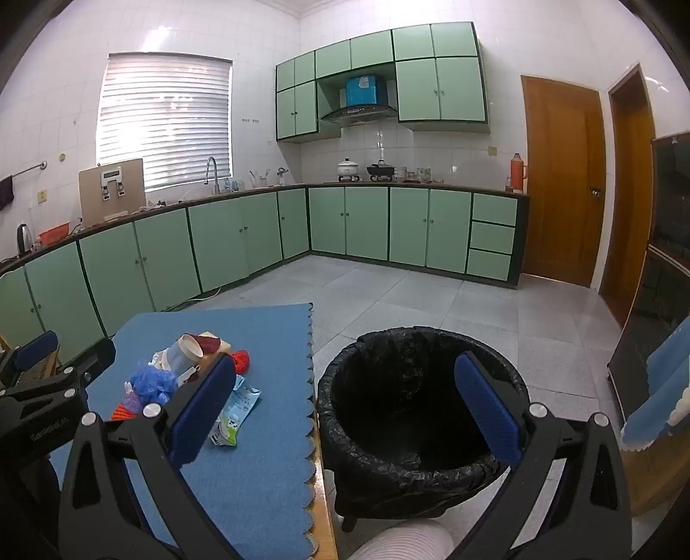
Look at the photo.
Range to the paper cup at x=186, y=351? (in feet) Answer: The paper cup at x=186, y=351 lies at roughly 1 foot from the camera.
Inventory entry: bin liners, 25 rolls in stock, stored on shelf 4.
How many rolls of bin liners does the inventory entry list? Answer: The entry lists 25 rolls of bin liners.
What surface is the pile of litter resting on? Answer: It is resting on a table covered with a blue cloth that has a scalloped edge.
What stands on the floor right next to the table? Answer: A bin with a black liner
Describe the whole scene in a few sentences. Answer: Two robot grippers reach into a tiled kitchen with green cabinets along the walls. A pile of crumpled wrappers and other litter sits on a blue-covered table, beside a bin with a black liner. A window with blinds and brown wooden doors are in the background.
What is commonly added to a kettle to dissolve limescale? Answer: Vinegar or citric acid
